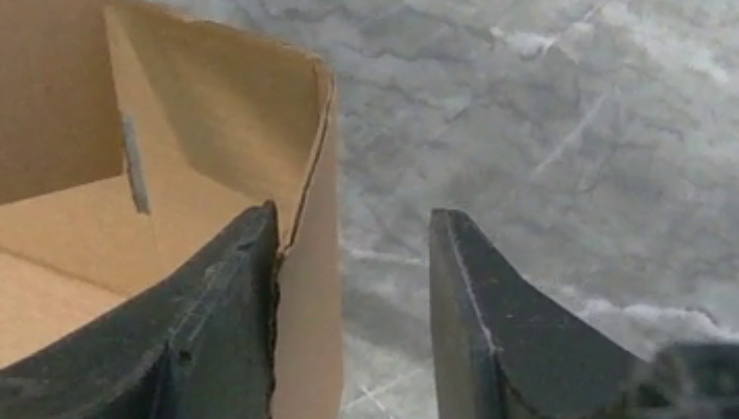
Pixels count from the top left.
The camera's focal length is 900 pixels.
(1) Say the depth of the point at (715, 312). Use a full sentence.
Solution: The depth at the point at (715, 312) is 8.9 in.
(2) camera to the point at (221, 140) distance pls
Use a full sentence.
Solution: From where the picture was taken, the point at (221, 140) is about 7.5 in away.
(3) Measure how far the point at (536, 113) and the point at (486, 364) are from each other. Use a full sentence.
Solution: The distance separating the point at (536, 113) and the point at (486, 364) is roughly 6.6 in.
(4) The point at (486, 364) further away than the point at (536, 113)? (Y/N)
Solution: N
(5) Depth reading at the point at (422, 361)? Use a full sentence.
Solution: Seen from the camera, the point at (422, 361) lies at a depth of 9.5 in.
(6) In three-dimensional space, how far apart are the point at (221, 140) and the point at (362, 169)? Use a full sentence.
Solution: The distance from the point at (221, 140) to the point at (362, 169) is 2.6 in.
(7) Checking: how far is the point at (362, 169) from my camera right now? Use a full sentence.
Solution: The camera sees the point at (362, 169) at a depth of 9.8 in.
